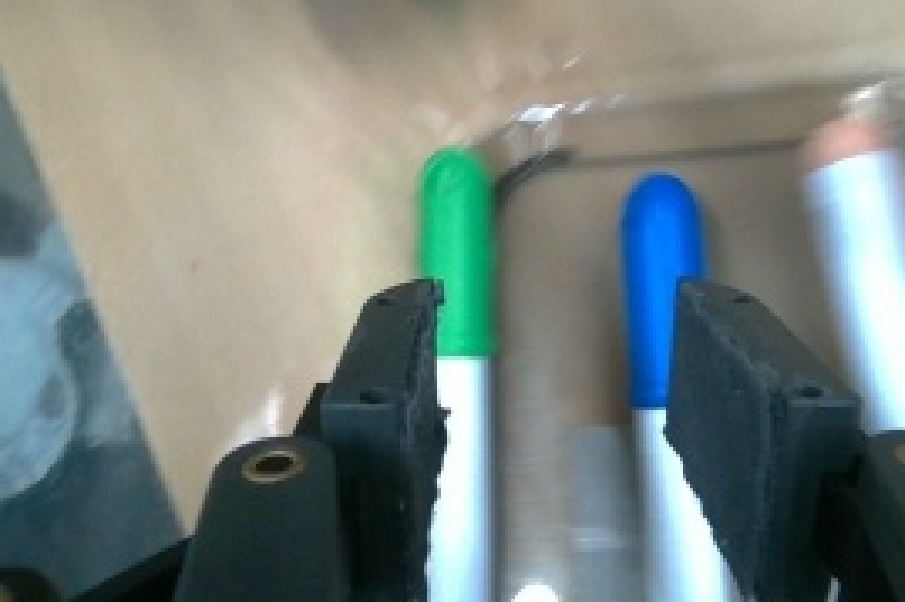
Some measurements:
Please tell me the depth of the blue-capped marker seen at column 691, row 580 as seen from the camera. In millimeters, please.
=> It's roughly 138 mm from the lens.
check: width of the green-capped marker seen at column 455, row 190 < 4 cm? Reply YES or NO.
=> YES
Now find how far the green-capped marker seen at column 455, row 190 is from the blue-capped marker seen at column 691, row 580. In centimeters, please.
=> The distance is about 9.3 cm.
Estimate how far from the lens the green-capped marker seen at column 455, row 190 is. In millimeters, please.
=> 162 mm or so.
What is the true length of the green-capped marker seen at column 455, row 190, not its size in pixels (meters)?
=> I'd put the green-capped marker seen at column 455, row 190 at 0.047 m.
